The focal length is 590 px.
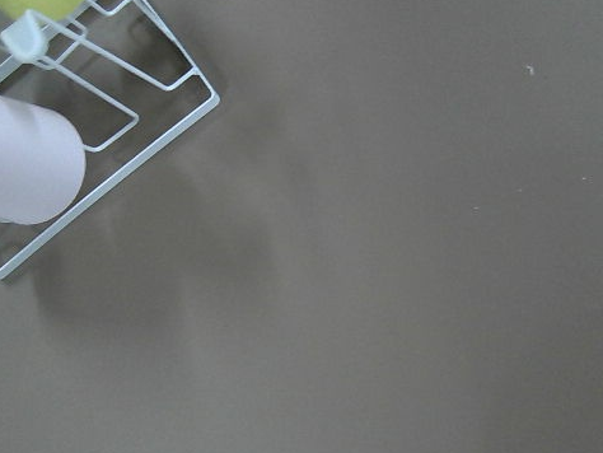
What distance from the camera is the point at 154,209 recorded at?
453mm

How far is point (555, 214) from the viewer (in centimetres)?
40.3

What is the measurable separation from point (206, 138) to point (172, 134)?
2.5cm

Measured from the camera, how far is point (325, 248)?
16.84 inches

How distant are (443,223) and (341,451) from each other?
0.176 meters

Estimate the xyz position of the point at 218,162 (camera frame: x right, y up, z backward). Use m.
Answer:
(-0.062, 0.048, -0.448)

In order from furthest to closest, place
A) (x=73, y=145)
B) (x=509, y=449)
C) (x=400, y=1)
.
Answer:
(x=400, y=1) > (x=509, y=449) > (x=73, y=145)

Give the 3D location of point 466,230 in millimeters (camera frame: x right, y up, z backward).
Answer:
(116, -3, -412)

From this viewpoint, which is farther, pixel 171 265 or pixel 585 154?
pixel 171 265

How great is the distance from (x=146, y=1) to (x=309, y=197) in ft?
0.654

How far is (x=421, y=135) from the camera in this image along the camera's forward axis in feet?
1.391

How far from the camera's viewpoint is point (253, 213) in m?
0.439

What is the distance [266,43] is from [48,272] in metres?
0.242

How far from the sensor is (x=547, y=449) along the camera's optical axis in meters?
0.389

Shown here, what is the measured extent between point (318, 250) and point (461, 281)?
10.3 centimetres

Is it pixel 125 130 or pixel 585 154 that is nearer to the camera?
pixel 585 154

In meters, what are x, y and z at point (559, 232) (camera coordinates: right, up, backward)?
(0.177, -0.004, -0.402)

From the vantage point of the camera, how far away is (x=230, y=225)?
0.441 metres

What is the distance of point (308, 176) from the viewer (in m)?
0.435

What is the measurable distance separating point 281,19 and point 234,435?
30.9 cm

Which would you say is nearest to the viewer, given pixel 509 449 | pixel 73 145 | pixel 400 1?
pixel 73 145

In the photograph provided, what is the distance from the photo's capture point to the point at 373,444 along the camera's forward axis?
0.409 metres
